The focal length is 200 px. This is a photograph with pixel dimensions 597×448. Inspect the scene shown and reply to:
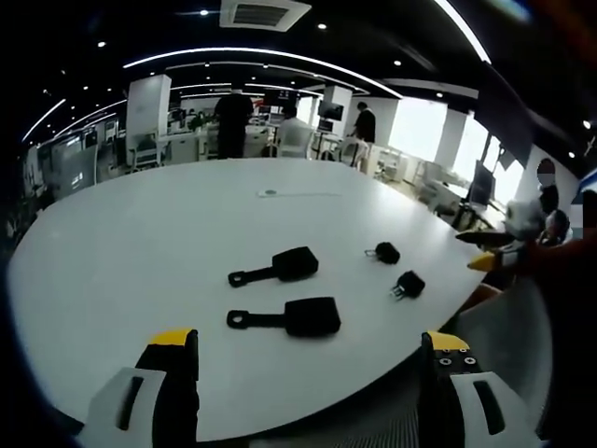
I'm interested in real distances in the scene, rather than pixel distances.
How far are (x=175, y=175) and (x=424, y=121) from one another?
16.936 ft

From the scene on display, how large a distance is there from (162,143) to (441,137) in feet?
17.934

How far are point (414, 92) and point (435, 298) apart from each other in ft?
18.403

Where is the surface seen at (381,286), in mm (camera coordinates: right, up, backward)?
(144, -93, -355)

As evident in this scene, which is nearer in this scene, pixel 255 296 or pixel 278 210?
pixel 255 296

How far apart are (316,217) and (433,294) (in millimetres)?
356

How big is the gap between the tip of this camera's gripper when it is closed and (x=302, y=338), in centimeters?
15.5

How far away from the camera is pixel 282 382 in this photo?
0.190 m

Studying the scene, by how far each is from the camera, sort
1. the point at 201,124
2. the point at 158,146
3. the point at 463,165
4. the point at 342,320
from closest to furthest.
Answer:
the point at 342,320 < the point at 158,146 < the point at 201,124 < the point at 463,165

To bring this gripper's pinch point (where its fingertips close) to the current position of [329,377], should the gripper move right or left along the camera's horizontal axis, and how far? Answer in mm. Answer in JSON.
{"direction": "right", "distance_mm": 26}

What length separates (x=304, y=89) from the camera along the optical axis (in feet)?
16.482

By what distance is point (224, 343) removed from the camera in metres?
0.218

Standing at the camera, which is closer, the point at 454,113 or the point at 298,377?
the point at 298,377

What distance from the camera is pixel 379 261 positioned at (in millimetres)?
417

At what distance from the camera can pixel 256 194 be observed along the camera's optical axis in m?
0.614

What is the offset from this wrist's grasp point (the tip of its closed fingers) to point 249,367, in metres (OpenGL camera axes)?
(-0.074, -0.102, -0.084)

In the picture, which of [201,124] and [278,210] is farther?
[201,124]

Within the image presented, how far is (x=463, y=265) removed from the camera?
1.512 feet

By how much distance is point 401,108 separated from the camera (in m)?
3.985

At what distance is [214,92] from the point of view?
159.76 inches

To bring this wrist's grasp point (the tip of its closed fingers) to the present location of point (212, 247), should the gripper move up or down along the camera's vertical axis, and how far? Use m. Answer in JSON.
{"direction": "up", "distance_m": 0.038}

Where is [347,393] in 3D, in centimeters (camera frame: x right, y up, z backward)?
(5.1, -19.3, -18.5)

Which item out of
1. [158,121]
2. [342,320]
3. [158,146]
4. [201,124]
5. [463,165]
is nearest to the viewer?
[342,320]

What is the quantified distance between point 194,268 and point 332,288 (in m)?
0.252

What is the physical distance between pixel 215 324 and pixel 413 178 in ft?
15.511

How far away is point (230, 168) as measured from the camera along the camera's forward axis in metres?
0.821

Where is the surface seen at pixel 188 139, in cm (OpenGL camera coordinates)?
(-172.1, 143.8, -225.8)
